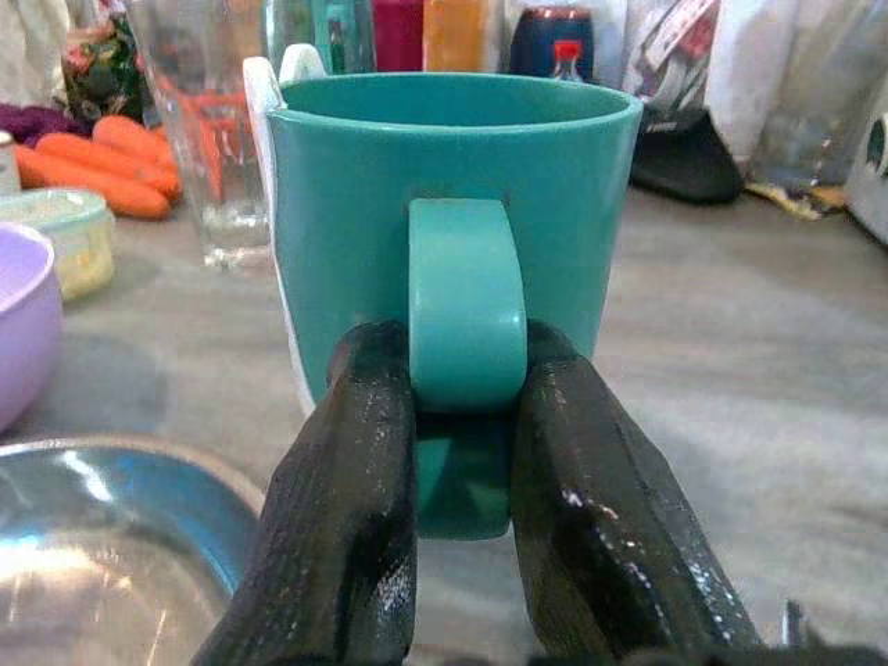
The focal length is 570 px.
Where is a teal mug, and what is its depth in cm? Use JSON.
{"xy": [448, 204], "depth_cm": 9.0}
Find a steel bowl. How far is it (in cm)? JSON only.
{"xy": [128, 533], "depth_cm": 15.8}
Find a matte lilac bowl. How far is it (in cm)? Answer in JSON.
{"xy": [29, 290], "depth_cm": 18.7}
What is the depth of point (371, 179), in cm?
9.3
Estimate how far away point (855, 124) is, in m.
0.460
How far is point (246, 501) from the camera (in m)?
0.155
